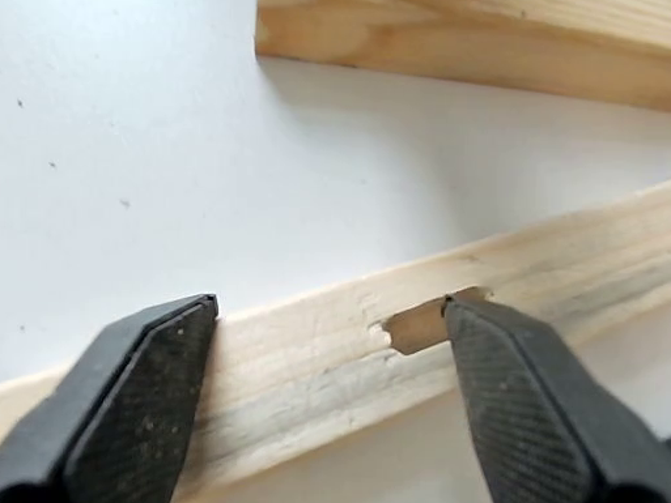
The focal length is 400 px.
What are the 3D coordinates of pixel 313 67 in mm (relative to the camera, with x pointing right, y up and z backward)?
(-7, 61, -137)

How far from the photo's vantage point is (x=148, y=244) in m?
0.112

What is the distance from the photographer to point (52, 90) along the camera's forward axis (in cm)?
11.9

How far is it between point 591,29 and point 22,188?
173 mm

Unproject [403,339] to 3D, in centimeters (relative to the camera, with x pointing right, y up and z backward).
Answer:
(1.8, -2.3, -10.1)

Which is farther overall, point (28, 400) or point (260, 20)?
point (260, 20)

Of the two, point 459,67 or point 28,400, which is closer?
point 28,400

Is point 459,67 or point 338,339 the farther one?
point 459,67

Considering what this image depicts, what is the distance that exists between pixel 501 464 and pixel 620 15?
14.6 cm

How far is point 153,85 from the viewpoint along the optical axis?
0.125m

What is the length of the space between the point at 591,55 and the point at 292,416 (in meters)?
0.150

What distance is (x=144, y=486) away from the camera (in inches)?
2.53

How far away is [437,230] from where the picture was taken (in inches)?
5.14

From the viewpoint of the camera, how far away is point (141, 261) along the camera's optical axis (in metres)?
0.111

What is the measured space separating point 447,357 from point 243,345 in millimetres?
52

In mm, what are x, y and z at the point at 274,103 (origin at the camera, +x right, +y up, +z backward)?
(-19, 47, -131)

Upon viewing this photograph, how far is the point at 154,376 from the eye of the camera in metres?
0.069

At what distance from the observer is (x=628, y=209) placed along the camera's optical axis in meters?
0.123

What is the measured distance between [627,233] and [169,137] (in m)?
0.141

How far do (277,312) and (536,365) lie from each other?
0.196ft

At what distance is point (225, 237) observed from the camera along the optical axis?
11.7 centimetres
